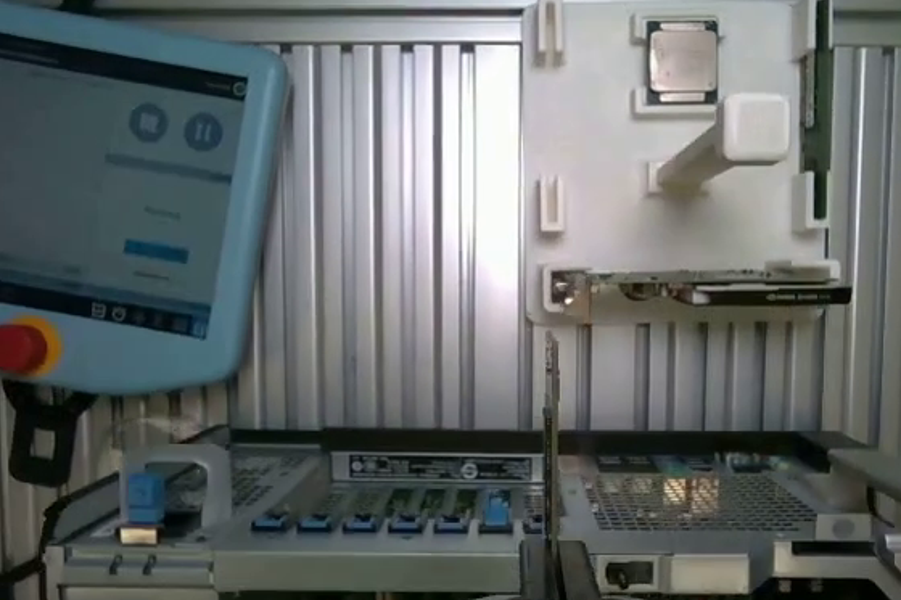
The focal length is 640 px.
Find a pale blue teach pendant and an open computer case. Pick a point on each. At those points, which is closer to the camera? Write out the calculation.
Pale blue teach pendant: at (123, 187), depth ~ 39.2 cm
Open computer case: at (895, 499), depth ~ 30.5 cm
Depths: 30.5 < 39.2
Closer: open computer case
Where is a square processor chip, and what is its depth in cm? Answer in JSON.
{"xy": [682, 58], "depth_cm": 39.7}
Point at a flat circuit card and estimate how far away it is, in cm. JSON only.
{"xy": [703, 288], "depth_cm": 34.6}
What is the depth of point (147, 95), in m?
0.388
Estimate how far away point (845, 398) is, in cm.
43.0
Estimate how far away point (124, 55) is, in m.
0.382
